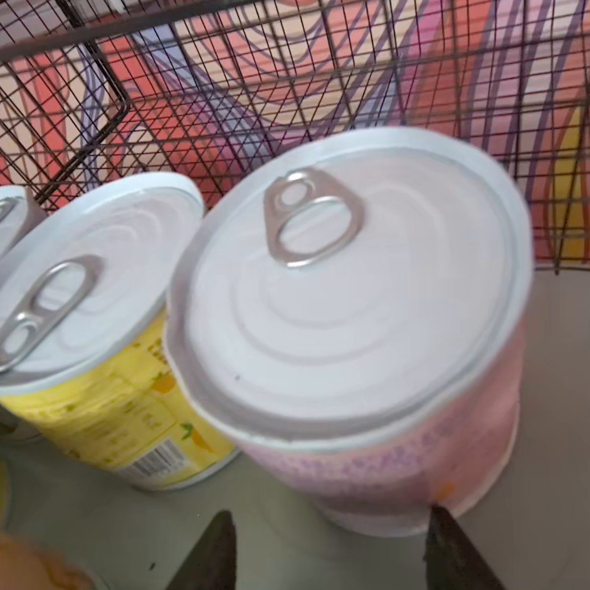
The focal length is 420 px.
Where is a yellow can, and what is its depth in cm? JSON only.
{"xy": [56, 346], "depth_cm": 10.0}
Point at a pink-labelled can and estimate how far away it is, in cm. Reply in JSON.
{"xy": [349, 291], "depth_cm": 8.0}
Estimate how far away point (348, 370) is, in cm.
7.0
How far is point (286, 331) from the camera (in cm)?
7.9
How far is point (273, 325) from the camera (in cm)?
8.1
